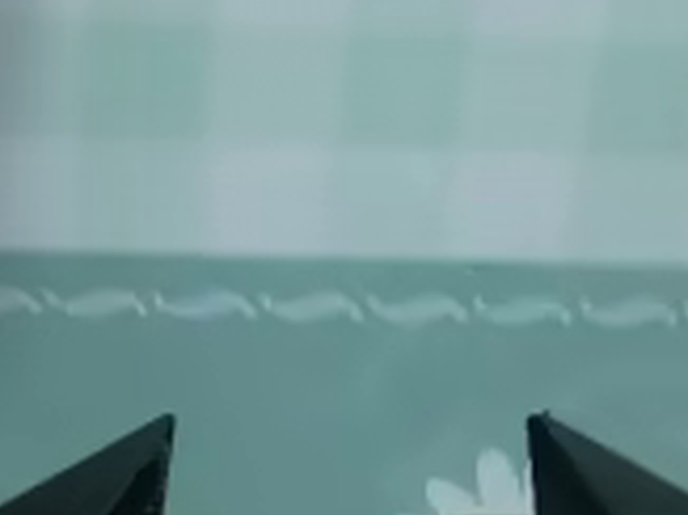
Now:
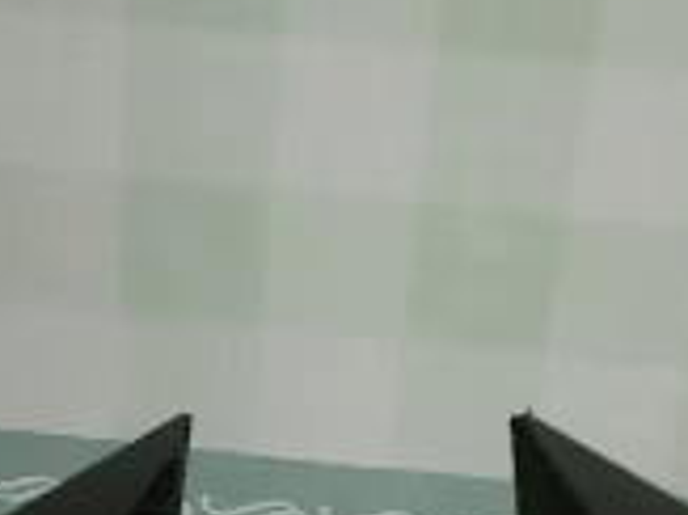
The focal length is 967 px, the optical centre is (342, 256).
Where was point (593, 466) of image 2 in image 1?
on the gripper
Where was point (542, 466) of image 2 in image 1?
on the gripper
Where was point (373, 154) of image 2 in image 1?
out of view
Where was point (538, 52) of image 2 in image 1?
out of view
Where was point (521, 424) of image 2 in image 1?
on the gripper
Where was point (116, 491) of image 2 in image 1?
on the gripper
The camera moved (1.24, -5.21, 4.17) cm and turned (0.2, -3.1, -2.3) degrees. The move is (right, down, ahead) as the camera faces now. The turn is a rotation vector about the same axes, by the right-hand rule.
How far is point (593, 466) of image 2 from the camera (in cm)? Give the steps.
Match in image 1: it moves with the camera, so can't triangulate
Depth ≈ 16.6 cm
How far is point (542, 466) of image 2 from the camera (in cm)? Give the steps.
Match in image 1: it moves with the camera, so can't triangulate
Depth ≈ 17.4 cm
